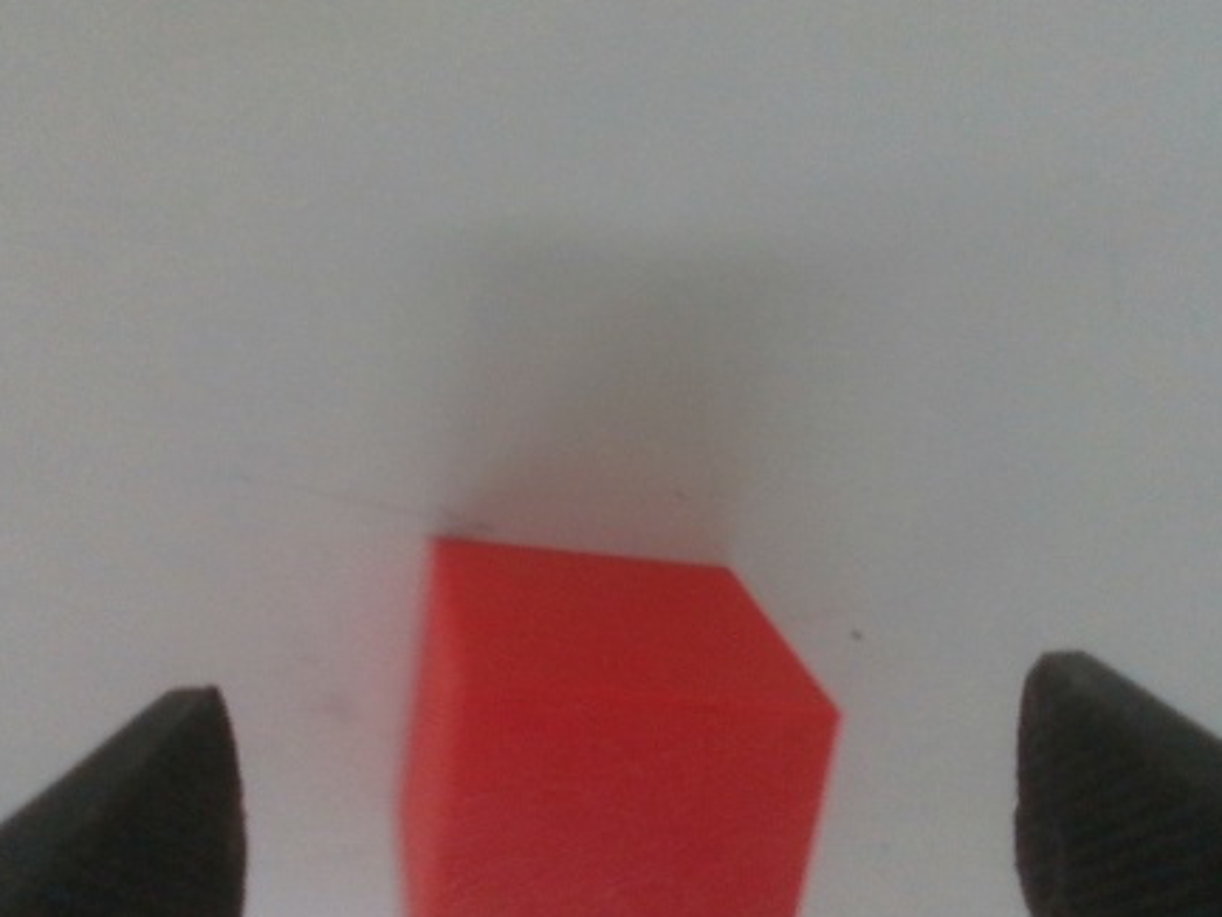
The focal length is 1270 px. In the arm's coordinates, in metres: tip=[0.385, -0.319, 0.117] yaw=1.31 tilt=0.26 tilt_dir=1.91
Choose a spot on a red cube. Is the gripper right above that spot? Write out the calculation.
Red cube: at (622, 712)
Spot straight below the gripper: (612, 680)
Offset right in the image: about 0.001 m
Offset up in the image: about -0.002 m
Image right, in the arm's axes = (cos(yaw), sin(yaw)) = (cos(1.31), sin(1.31)) = (0.258, 0.966)
Image up, in the arm's axes = (-sin(yaw), cos(yaw)) = (-0.966, 0.258)
Move = offset right * image right + offset up * image up = 0.001 * (0.258, 0.966) + (-0.002) * (-0.966, 0.258) = (0.002, 0.000) m
Goal = tip + move = (0.385, -0.319) + (0.002, 0.000) = (0.387, -0.319) m
Length of the move = sqrt(0.002^2 + 0.000^2) = 0.002 m
Lined up (within 0.02 m)? 0.002 < 0.02, so yes
